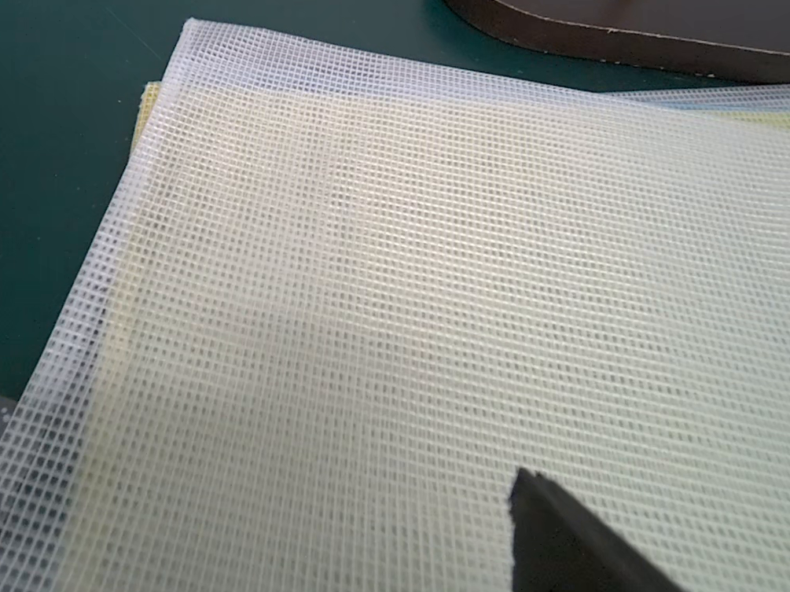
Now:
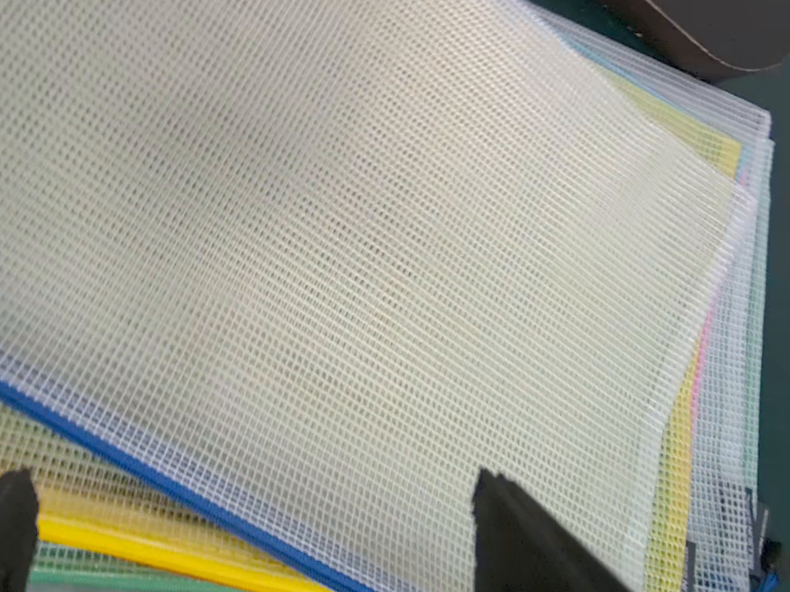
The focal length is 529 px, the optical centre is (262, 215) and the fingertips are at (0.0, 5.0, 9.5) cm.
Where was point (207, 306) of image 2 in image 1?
[434, 521]
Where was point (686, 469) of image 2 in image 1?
out of view
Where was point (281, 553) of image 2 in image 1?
out of view
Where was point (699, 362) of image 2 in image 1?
out of view
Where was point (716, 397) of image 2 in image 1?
out of view
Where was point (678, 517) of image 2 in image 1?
out of view
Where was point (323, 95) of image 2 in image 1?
[464, 244]
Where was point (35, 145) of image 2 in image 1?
[207, 410]
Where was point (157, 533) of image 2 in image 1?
out of view
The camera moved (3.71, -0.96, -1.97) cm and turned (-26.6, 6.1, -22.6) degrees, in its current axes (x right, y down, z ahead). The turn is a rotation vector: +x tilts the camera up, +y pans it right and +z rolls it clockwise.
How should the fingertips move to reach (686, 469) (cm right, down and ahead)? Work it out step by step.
Match in image 1: out of view, so can't triangulate
Depth ≈ 23.1 cm
Right of the camera ≈ 18.6 cm
Down from the camera ≈ 10.4 cm
From the fingertips = (right, down, depth) - fingertips = (18.6, 10.4, 23.1) - (0.0, 5.0, 9.5) = (18.6, 5.4, 13.6) cm
Is that point where the fingertips would close? no
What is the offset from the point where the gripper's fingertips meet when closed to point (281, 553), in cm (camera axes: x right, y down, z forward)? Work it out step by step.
Match in image 1: out of view, so can't triangulate
Depth ≈ 17.2 cm
Right of the camera ≈ 0.6 cm
Down from the camera ≈ 10.3 cm
From the fingertips = (right, down, depth) - fingertips = (0.6, 10.3, 17.2) - (0.0, 5.0, 9.5) = (0.6, 5.3, 7.7) cm
Is that point where the fingertips would close? no
